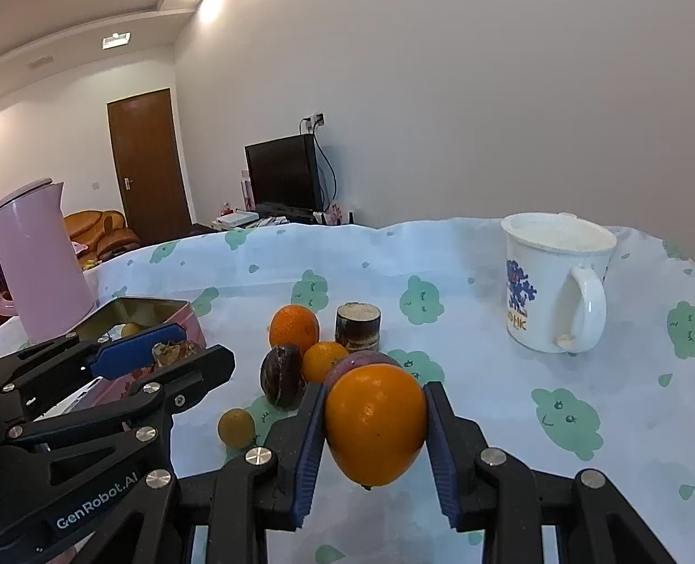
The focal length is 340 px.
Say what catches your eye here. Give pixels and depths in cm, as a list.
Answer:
- orange [375,420]: 9.4 cm

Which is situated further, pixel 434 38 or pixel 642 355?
pixel 434 38

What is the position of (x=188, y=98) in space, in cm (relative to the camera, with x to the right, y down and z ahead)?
(-188.8, -215.2, 324.2)

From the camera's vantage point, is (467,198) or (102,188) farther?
(102,188)

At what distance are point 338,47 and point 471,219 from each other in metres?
1.608

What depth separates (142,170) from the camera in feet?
11.816

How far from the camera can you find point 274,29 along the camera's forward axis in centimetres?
176.6

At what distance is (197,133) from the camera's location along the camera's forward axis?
325.2cm

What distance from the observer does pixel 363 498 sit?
15.3cm

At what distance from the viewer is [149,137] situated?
354.4 centimetres

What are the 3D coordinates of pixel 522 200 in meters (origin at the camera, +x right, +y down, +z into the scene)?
(0.634, -0.309, 1.106)

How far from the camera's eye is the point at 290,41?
1.707 meters

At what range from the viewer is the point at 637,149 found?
711 mm

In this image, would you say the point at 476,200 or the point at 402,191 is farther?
the point at 402,191

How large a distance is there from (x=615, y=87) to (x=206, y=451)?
4.212 ft

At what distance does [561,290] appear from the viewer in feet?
0.686

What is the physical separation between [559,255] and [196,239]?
1.474 feet

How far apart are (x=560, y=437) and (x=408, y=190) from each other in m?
1.432
